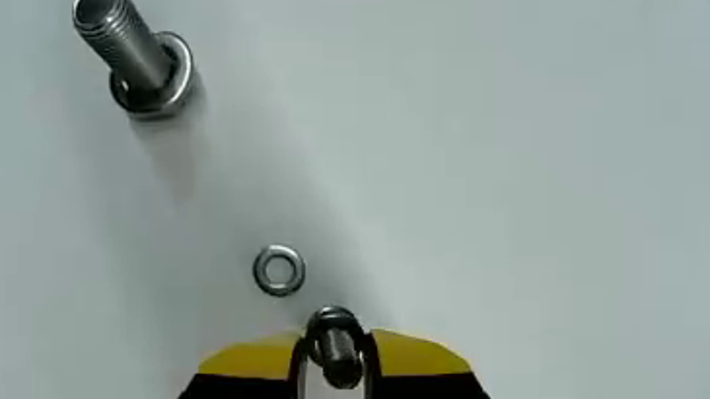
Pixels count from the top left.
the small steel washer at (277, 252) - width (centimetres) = 1.9
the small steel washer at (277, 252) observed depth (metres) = 0.152
